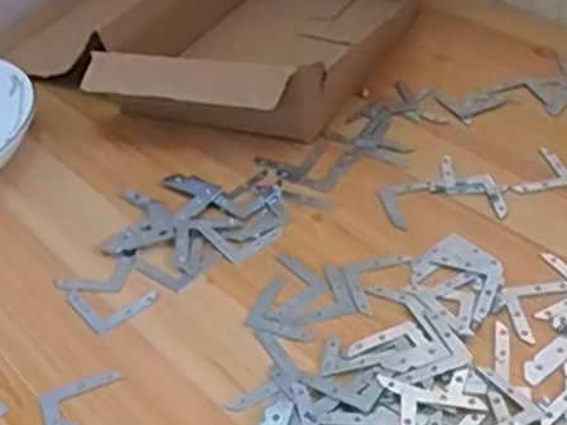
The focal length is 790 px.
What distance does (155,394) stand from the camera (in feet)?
1.36

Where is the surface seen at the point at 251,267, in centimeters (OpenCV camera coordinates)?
(-1.9, 3.5, 49.3)

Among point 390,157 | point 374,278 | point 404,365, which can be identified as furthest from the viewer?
point 390,157

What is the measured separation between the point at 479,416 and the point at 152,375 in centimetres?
17.1

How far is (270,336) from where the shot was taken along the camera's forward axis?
17.47 inches

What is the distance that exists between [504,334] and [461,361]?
0.03 m

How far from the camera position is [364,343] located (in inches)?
16.89

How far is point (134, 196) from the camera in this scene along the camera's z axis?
0.56 metres

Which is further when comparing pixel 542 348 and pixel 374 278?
pixel 374 278

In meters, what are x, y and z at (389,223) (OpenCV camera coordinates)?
(0.069, 0.008, 0.515)

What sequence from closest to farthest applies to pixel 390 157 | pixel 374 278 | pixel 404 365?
pixel 404 365 < pixel 374 278 < pixel 390 157

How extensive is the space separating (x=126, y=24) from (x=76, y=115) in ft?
0.36

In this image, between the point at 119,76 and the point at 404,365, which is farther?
the point at 119,76

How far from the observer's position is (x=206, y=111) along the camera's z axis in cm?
57.8

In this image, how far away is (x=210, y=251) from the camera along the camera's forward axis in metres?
0.51

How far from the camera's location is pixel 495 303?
447 mm

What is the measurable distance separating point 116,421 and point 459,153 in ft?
1.01

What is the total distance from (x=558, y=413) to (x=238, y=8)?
566mm

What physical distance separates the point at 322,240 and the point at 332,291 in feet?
0.17

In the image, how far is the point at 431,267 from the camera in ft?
1.56

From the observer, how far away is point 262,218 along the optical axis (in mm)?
531

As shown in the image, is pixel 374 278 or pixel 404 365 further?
pixel 374 278

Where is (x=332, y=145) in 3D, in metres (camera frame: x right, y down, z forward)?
(0.037, -0.050, 0.594)
